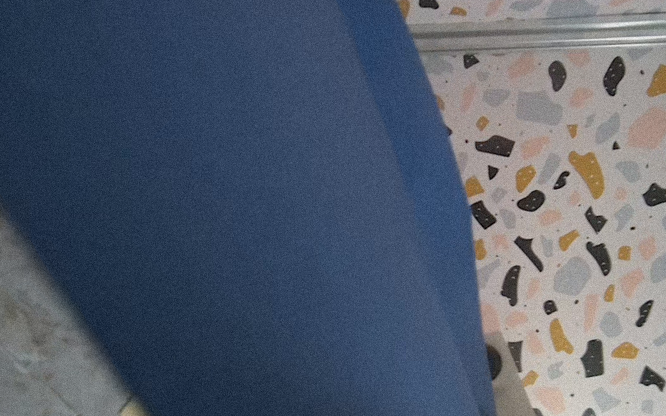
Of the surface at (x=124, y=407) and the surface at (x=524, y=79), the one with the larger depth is the surface at (x=524, y=79).
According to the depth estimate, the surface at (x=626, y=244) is 58 centimetres from the camera.
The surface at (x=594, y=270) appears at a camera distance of 59 centimetres.
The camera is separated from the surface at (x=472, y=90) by 66 centimetres.
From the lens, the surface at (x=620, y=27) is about 59 centimetres away.
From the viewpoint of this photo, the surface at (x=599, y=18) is 59 centimetres away.
